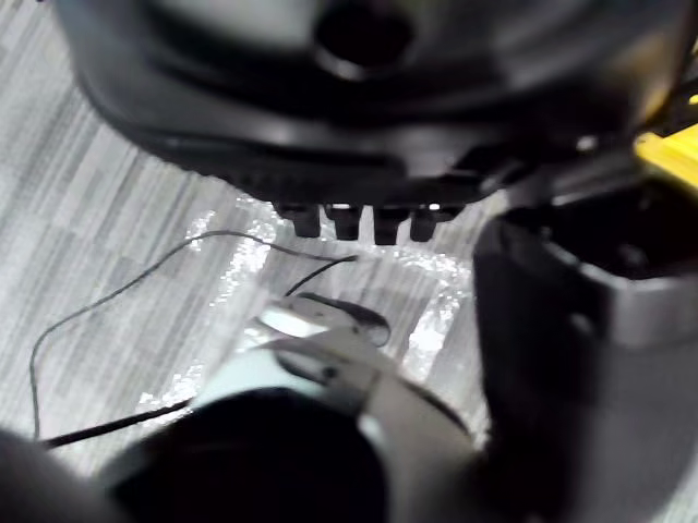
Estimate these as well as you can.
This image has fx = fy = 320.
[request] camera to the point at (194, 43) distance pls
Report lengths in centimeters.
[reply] About 3 centimeters.
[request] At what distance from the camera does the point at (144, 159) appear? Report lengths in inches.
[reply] About 27 inches.
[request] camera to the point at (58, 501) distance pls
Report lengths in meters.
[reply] About 0.05 meters.
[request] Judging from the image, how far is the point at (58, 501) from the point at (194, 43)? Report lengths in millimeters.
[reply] About 73 millimeters.
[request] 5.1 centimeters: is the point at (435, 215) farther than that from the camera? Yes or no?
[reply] Yes.
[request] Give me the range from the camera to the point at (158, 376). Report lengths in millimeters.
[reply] About 670 millimeters.
